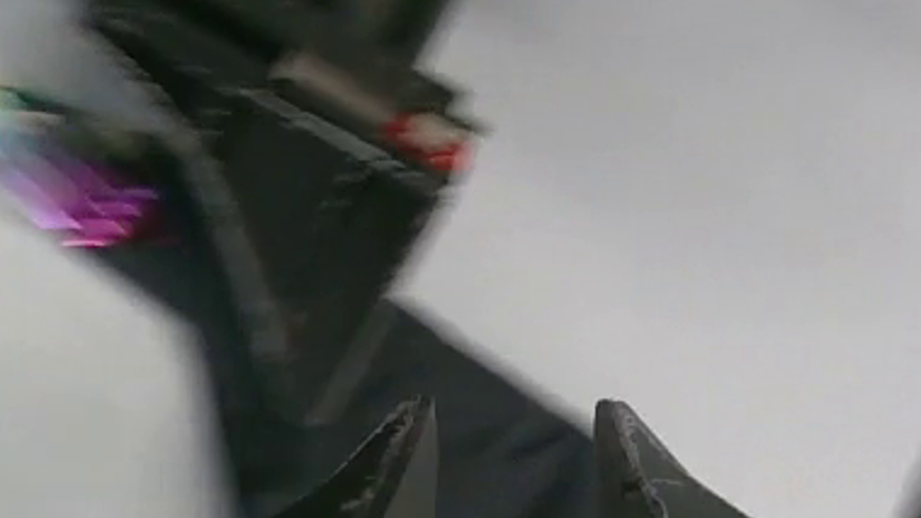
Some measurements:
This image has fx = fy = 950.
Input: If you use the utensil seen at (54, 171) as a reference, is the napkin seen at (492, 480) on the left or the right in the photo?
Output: right
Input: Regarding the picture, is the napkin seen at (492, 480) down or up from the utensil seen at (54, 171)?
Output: down
